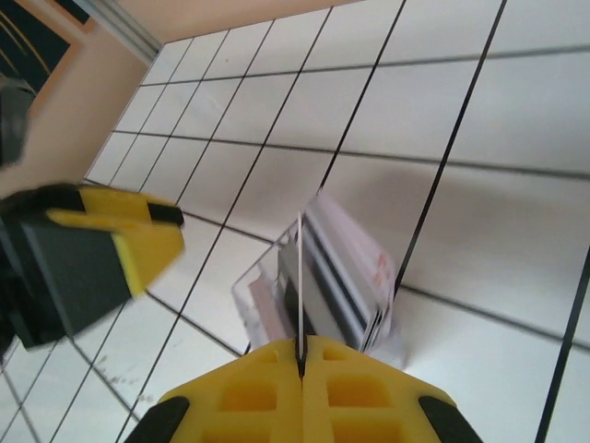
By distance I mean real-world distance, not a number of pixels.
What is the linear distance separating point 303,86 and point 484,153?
0.22 meters

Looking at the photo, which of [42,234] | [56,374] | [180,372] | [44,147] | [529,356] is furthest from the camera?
[44,147]

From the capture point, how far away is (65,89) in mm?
656

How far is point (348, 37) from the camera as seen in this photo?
1.308 feet

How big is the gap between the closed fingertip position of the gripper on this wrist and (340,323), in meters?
0.11

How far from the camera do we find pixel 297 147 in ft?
1.22

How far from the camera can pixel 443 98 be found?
29.9 cm

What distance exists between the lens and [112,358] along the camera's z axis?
0.40 m

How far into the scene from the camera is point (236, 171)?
0.41m

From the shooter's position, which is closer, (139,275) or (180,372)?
(139,275)

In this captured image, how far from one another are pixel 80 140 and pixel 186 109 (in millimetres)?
287

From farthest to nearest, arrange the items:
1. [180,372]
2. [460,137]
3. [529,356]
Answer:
[180,372] > [460,137] > [529,356]

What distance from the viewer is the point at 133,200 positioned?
227 mm

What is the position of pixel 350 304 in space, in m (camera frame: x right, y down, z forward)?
(0.030, 0.042, 0.196)

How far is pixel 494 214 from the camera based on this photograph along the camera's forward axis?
240mm

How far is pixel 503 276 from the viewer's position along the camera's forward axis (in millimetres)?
222

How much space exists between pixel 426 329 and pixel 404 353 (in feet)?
0.07

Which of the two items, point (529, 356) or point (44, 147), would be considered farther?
point (44, 147)

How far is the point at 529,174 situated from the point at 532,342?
0.11 m

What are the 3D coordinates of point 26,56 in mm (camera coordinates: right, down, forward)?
(-453, -284, 608)

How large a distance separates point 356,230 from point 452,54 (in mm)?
214

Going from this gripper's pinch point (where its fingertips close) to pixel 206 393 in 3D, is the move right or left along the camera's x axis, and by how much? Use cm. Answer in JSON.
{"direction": "left", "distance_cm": 1.8}

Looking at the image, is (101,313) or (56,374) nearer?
(101,313)

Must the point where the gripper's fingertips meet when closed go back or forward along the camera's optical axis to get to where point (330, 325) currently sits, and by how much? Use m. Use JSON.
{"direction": "forward", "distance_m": 0.114}

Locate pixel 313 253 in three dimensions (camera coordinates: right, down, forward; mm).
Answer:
(12, 17, 224)

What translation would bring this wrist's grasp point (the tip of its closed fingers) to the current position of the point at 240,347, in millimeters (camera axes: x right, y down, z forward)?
(-48, 69, 216)

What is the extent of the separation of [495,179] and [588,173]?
50 mm
